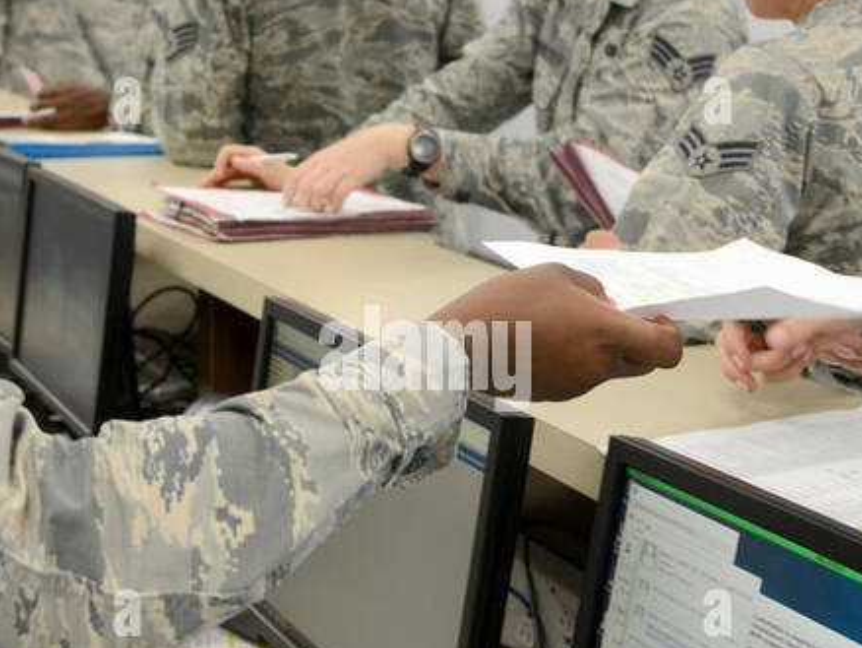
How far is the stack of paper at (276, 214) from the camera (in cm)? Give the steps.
Edge pixels: (159, 212), (436, 219)
True size ≈ 34.7 cm
Apparent size = sqrt((436 - 159)^2 + (219 - 212)^2) = 277 px
Focal length ≈ 1630 px
Depth = focal length * true size / apparent size = 1630 * 34.7 / 277 = 204.2 cm
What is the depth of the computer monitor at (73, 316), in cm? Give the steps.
Edge pixels: (73, 183), (73, 433)
True size ≈ 33.3 cm
Apparent size = 433 - 183 = 250 px
Depth = focal length * true size / apparent size = 1630 * 33.3 / 250 = 217.1 cm
